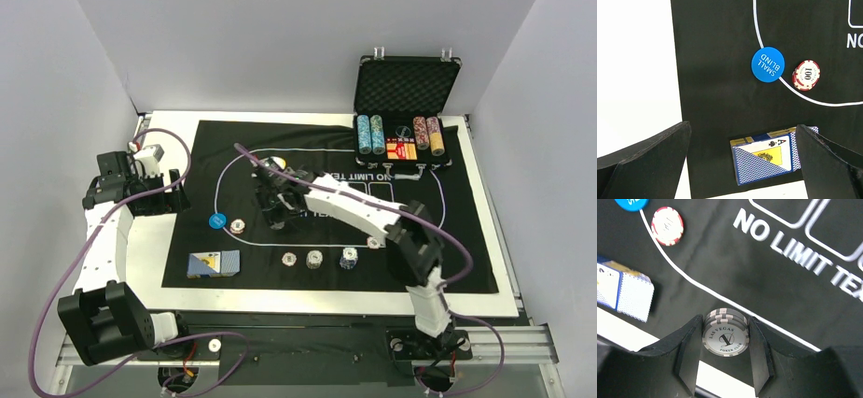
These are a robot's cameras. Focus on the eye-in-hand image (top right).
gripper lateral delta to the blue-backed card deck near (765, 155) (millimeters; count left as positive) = -29
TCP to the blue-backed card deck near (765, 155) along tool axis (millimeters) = 53
